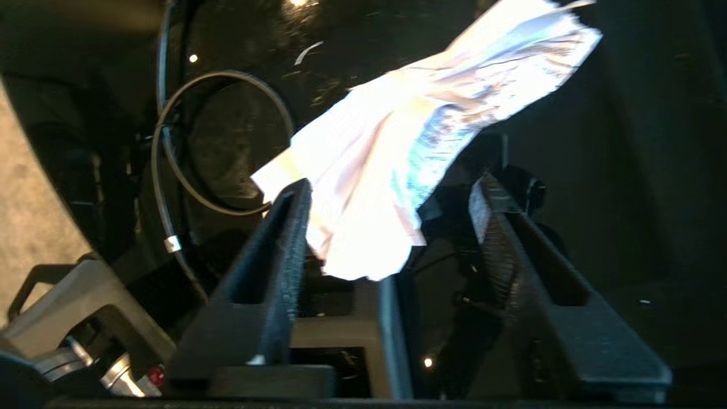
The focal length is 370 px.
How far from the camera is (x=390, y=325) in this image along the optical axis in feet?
0.606

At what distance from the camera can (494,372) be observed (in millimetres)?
217

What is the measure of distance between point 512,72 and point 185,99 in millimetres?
207

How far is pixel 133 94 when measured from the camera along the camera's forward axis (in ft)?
0.833

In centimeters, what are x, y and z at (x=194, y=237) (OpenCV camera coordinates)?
(-12.5, 2.3, 26.2)

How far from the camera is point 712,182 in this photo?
0.529ft

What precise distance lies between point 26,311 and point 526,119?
0.799m

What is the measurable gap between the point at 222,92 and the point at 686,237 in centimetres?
26.9

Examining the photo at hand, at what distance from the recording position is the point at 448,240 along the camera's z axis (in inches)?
8.19

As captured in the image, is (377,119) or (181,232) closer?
(377,119)

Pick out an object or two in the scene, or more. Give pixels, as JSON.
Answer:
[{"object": "crumpled white tissue", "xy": [398, 148]}]

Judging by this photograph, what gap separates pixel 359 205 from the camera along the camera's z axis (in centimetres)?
15.3

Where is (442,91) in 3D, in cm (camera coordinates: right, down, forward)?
(3.4, -5.1, 16.0)

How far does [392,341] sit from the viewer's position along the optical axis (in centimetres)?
18.4

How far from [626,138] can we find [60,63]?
1.169ft

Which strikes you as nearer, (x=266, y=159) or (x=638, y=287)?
(x=638, y=287)

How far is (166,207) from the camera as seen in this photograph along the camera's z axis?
25.5 centimetres
